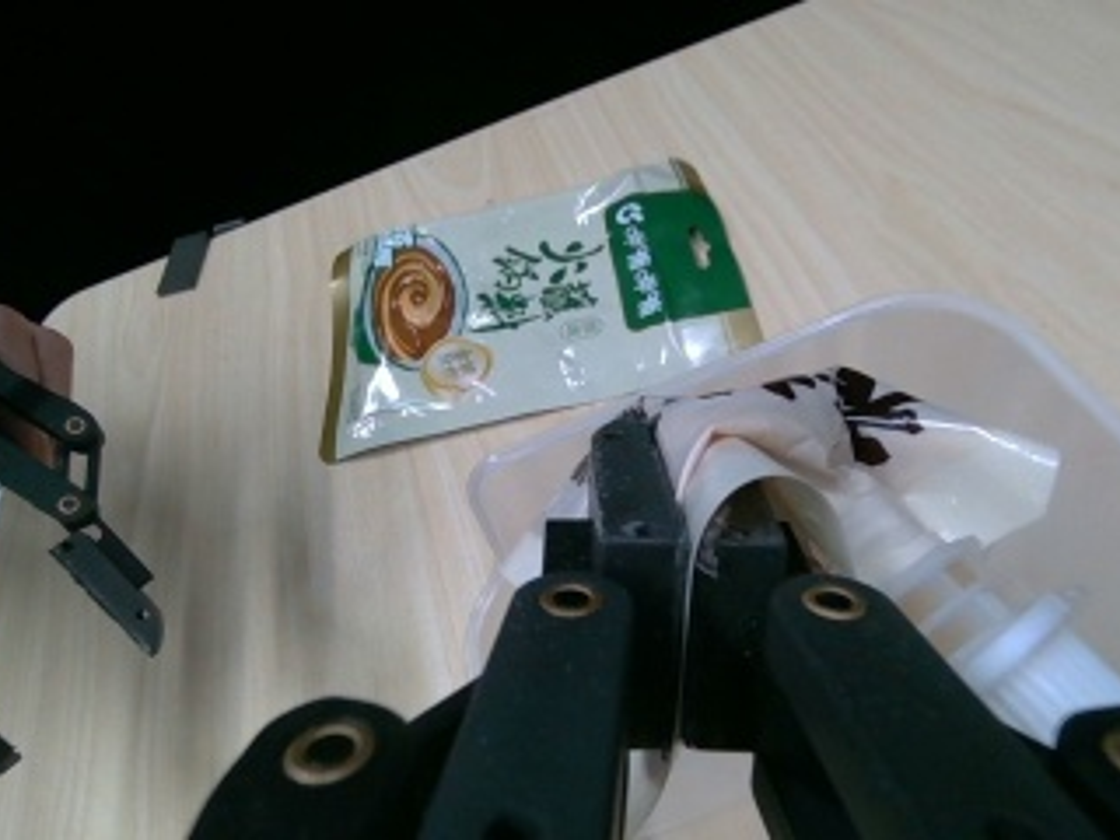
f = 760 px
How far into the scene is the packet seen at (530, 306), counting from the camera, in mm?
The packet seen at (530, 306) sits about 320 mm away.
